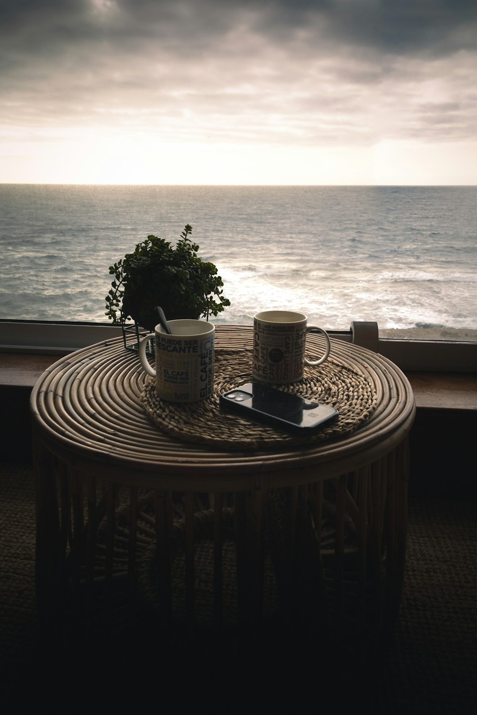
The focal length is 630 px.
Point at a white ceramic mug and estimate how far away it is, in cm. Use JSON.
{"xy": [182, 360], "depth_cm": 79.8}
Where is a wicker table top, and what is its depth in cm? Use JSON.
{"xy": [137, 445], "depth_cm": 72.5}
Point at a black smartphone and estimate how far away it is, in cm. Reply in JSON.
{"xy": [278, 408], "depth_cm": 78.1}
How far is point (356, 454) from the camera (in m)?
0.72
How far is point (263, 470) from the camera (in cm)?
68.2
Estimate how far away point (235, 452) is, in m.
0.72
